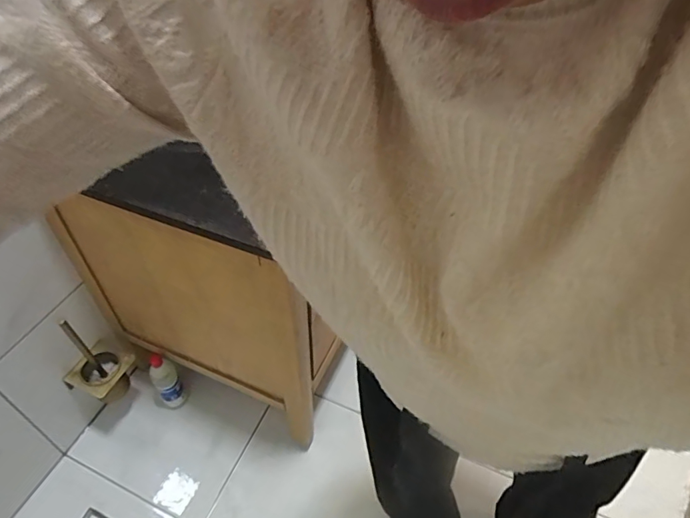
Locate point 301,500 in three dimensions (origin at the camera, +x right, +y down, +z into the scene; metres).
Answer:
(-0.107, 0.581, 1.157)

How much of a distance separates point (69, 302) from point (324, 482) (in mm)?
746

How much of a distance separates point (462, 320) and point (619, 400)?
7.2cm

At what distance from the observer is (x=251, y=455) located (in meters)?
1.220

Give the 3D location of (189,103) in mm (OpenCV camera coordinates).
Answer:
(-62, -62, 185)

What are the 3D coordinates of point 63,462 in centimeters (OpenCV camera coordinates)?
(-72.9, 52.6, 121.3)

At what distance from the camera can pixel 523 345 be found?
162mm

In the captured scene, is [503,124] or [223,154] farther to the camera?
[223,154]

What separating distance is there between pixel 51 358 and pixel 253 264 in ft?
2.277

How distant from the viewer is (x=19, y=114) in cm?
16.6

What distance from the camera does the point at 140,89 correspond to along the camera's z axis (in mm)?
187

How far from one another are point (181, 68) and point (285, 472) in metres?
1.186

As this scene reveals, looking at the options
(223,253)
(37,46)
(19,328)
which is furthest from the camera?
(19,328)

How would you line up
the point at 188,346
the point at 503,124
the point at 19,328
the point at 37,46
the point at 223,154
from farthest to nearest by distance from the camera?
the point at 188,346 > the point at 19,328 > the point at 223,154 > the point at 37,46 > the point at 503,124

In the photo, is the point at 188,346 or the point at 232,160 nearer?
the point at 232,160

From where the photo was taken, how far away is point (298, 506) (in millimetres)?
1150

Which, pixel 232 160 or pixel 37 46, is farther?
pixel 232 160

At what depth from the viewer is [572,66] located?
0.136 meters

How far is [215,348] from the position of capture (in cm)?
106.6

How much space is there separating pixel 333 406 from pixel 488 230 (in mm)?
1190

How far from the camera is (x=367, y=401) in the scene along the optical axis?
0.663m

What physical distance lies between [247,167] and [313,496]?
1.136 metres

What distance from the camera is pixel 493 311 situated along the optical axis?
6.82 inches
